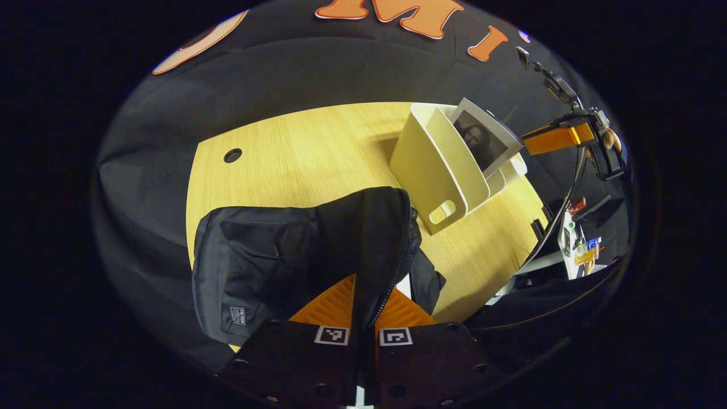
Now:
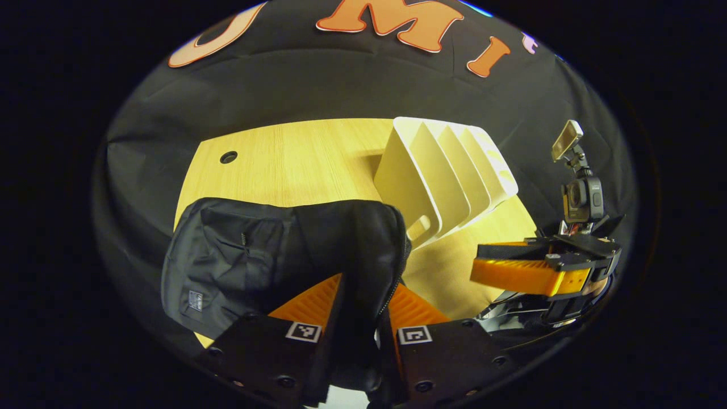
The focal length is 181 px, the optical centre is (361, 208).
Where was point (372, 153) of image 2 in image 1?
[383, 137]
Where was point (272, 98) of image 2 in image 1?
[272, 89]
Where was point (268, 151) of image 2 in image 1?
[275, 144]
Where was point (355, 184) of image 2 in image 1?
[371, 170]
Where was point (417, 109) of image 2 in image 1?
[423, 92]
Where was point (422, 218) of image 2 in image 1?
[445, 204]
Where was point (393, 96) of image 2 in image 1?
[396, 80]
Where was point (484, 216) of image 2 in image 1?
[498, 194]
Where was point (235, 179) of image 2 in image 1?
[245, 178]
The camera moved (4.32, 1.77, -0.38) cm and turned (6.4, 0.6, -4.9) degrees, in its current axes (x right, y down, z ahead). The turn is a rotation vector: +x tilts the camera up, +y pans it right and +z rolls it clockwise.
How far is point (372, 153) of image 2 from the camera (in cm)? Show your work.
Match in image 1: (383, 137)
Lens distortion: too large to triangulate
Depth by eye ≈ 53.3 cm
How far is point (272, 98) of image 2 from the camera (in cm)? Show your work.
Match in image 1: (272, 89)
Lens distortion: too large to triangulate
Depth by eye ≈ 40.9 cm
